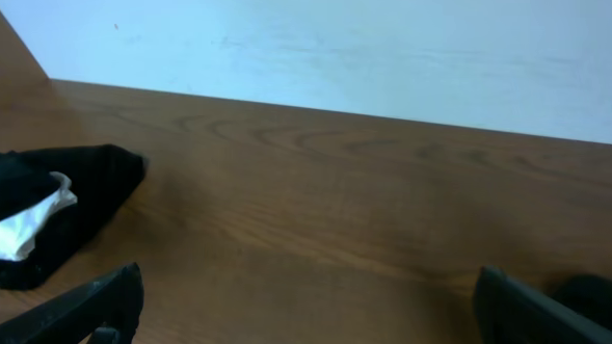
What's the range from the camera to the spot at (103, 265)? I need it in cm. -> 52.8 centimetres.
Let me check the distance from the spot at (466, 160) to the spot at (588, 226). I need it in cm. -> 19.9 centimetres.
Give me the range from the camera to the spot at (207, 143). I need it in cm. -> 70.4 centimetres.
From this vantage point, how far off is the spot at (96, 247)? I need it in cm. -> 55.3 centimetres.
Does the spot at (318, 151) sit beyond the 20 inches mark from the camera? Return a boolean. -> True
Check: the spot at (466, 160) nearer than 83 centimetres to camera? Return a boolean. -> True
